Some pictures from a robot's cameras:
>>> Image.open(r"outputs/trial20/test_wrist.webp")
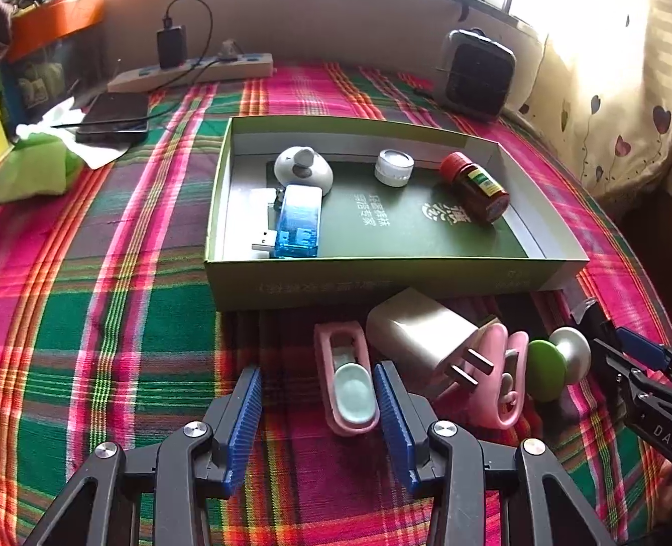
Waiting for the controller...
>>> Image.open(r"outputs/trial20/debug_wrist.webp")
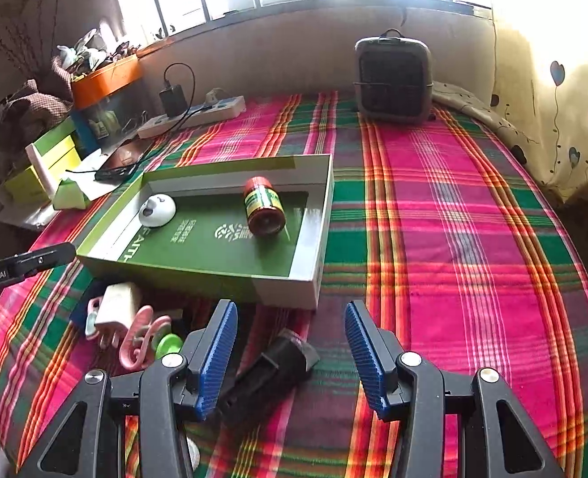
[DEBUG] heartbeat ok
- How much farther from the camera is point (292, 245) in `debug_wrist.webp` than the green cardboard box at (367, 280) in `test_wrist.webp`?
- 0.092 m
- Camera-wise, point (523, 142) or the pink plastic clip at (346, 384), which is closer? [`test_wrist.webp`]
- The pink plastic clip at (346, 384)
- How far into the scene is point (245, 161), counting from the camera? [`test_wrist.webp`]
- Roughly 0.218 m
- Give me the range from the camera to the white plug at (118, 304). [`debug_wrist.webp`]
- Roughly 0.172 m
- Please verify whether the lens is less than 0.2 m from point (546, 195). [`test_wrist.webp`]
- No
